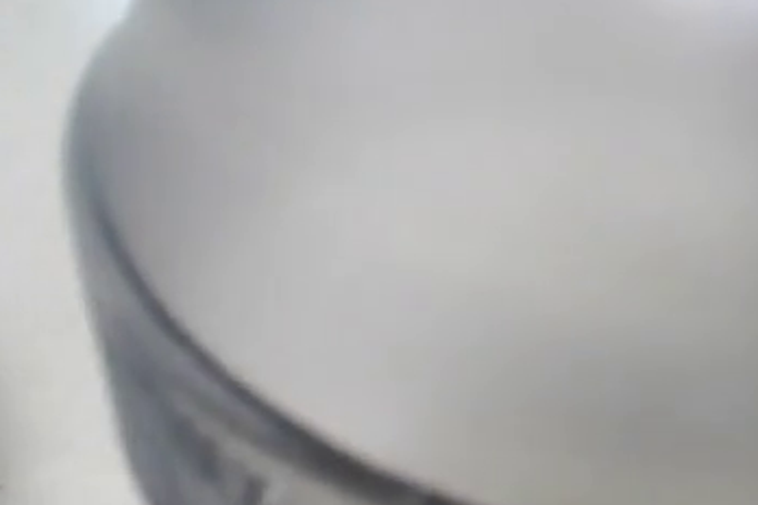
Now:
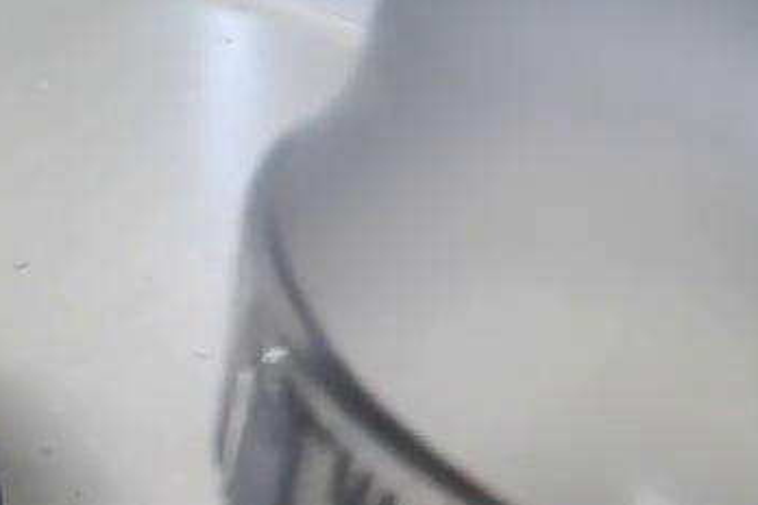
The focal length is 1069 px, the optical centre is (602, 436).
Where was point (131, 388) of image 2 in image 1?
out of view
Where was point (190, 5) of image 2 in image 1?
out of view
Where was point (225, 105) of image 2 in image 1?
out of view
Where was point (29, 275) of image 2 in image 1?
out of view
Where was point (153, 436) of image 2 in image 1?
[6, 289]
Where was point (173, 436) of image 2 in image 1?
[27, 285]
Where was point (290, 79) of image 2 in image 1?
out of view
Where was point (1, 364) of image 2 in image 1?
out of view
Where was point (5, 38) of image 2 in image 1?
out of view
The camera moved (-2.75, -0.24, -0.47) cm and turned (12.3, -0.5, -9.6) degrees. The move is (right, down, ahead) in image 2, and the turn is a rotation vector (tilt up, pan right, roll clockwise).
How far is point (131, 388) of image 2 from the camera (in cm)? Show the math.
Match in image 1: out of view, so can't triangulate
Estimated depth: about 30.4 cm
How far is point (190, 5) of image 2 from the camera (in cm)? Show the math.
Match in image 1: out of view, so can't triangulate
Estimated depth: about 58.8 cm
